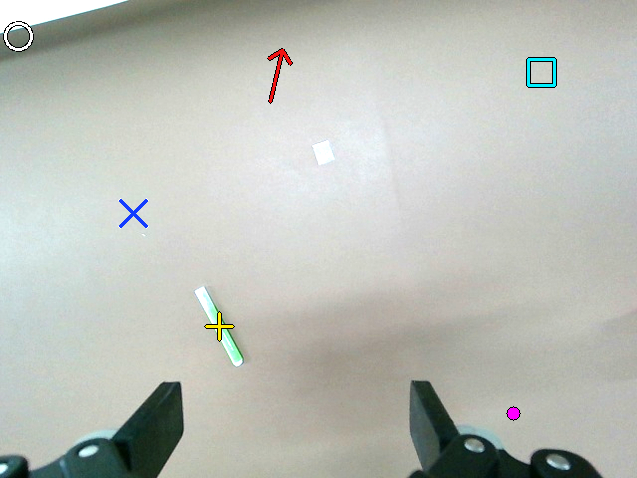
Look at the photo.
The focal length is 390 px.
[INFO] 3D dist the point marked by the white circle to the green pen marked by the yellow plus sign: 53.2 centimeters
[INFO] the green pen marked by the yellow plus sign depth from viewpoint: 58.4 centimeters
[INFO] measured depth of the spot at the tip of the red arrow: 55.4 centimeters
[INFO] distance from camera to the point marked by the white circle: 58.0 centimeters
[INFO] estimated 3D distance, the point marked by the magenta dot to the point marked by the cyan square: 49.4 centimeters
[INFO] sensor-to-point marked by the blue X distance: 58.8 centimeters
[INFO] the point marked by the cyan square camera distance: 53.1 centimeters
